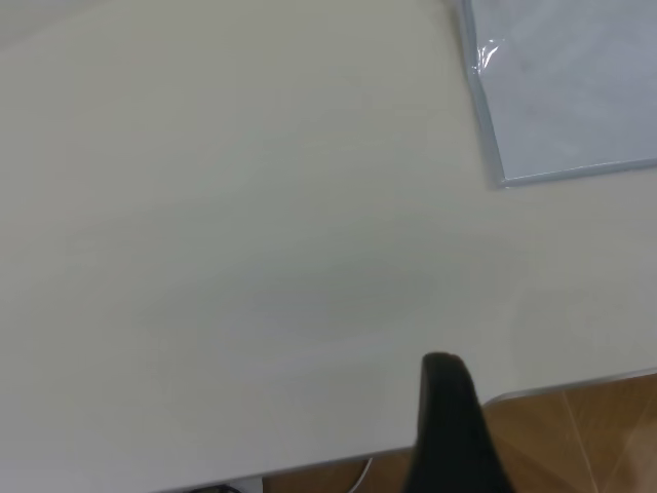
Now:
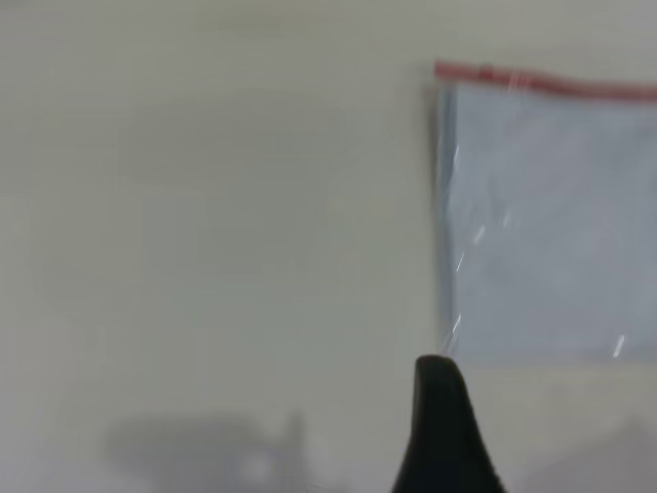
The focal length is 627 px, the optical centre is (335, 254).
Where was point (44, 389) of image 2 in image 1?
[147, 248]
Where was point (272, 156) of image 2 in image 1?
[311, 55]
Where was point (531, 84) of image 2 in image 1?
out of view
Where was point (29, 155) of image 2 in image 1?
[118, 86]
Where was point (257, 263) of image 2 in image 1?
[309, 135]
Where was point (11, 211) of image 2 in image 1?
[109, 126]
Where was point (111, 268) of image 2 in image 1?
[190, 155]
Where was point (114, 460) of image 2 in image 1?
[209, 293]
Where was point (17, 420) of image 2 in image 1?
[128, 272]
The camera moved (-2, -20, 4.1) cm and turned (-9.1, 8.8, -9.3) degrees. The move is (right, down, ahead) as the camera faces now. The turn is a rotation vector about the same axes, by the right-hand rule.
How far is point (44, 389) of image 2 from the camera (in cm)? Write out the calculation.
In image 1: (147, 248)
Lens distortion: small
Corrected for the turn = (147, 248) rotated by (9.1, -8.8, 9.3) degrees = (44, 103)
Shift in y = 103 - 389 = -286 px
Pixels from centre = 103 - 254 = -151 px
Depth = (focal length · move down - pixels from centre · move ahead) / shift = (627 · (-20) - (-151) · 4.1) / (-286) = (-12540 - (-619.1)) / (-286) = -11920.9 / (-286) = 41.7 cm
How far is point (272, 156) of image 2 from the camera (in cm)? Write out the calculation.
In image 1: (311, 55)
Lens distortion: small
Corrected for the turn = (311, 55) rotated by (9.1, -8.8, 9.3) degrees = (253, -75)
Shift in y = -75 - 156 = -231 px
Pixels from centre = -75 - 254 = -329 px
Depth = (focal length · move down - pixels from centre · move ahead) / shift = (627 · (-20) - (-329) · 4.1) / (-231) = (-12540 - (-1348.9)) / (-231) = -11191.1 / (-231) = 48.4 cm
